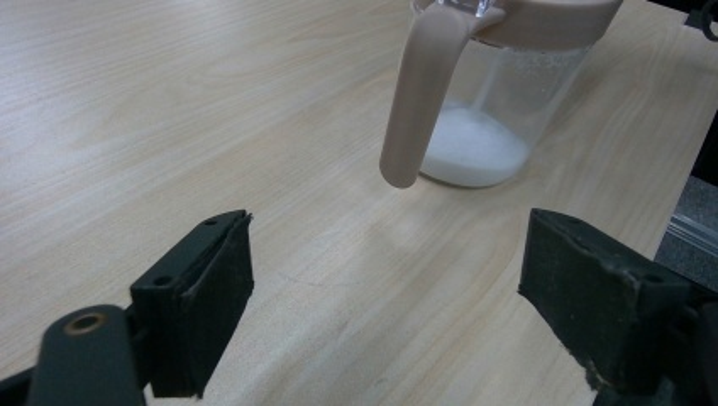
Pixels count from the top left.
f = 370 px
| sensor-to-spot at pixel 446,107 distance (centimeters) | 15.7 |
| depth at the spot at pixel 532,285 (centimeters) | 8.9 |
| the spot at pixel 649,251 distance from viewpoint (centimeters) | 17.1 |
